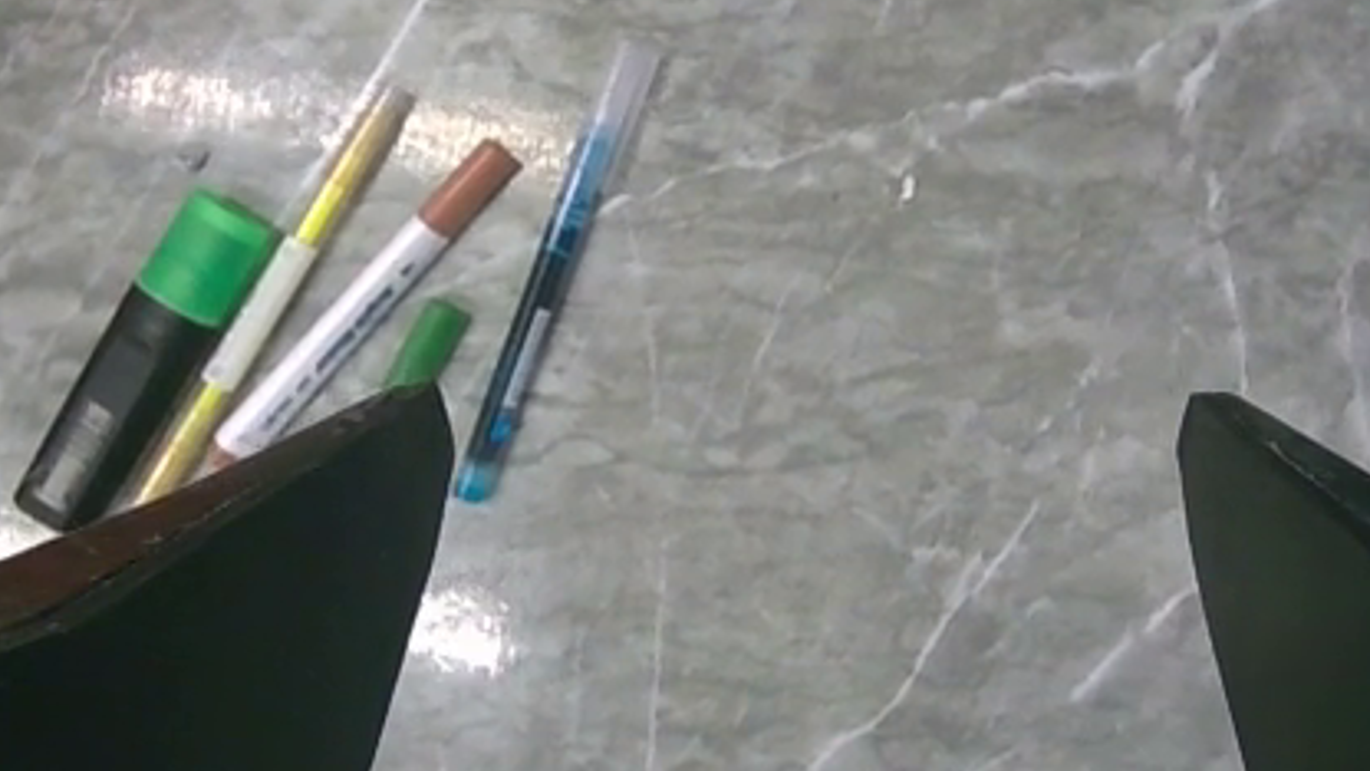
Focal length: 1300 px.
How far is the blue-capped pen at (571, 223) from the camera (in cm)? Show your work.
Real size ~ 14.1 cm
Edges: (463, 499), (641, 45)
Size in pixels = sqrt((641 - 463)**2 + (499 - 45)**2) = 488 px
Distance from the camera = focal length * real size / size in pixels = 1300 * 14.1 / 488 = 37.6 cm
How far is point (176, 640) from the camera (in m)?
0.092
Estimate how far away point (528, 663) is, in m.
0.377
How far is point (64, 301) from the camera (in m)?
0.383
